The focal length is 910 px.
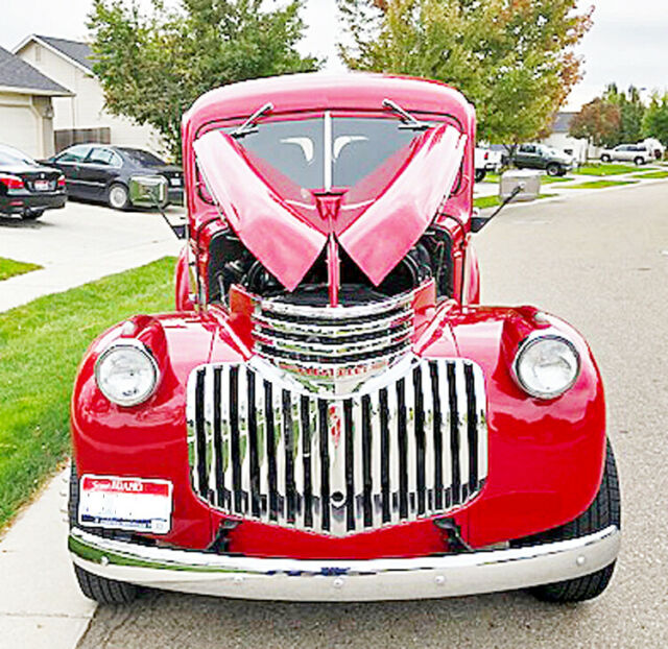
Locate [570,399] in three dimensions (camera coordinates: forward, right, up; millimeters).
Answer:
(3064, 798, -252)

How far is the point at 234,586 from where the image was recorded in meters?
2.82

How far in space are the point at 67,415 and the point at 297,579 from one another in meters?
3.17

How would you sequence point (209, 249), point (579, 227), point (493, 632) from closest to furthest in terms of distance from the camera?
point (493, 632) < point (209, 249) < point (579, 227)

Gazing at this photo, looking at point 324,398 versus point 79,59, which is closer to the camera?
point 324,398

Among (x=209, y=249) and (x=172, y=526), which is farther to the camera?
(x=209, y=249)

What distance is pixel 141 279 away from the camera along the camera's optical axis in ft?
35.6

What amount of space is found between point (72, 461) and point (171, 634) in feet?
2.41

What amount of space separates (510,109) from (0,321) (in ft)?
53.6

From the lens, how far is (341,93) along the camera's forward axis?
14.6 feet

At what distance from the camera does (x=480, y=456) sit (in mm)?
2951

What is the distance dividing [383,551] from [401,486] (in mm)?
239

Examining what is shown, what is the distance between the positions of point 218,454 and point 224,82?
70.7 ft

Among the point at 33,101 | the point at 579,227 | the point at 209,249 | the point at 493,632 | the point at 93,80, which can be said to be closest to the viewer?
the point at 493,632

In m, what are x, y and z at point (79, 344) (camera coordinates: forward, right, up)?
(7.16, -2.01, -0.16)

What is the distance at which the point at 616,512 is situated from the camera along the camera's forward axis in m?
3.22

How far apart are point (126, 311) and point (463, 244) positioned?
4737 millimetres

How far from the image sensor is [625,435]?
17.8ft

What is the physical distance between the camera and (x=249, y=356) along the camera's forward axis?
122 inches

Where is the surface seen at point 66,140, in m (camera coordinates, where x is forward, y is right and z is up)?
(30.62, -9.03, 6.21)

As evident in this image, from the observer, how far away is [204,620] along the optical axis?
11.3 feet

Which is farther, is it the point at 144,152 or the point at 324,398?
the point at 144,152

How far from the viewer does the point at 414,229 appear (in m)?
3.49
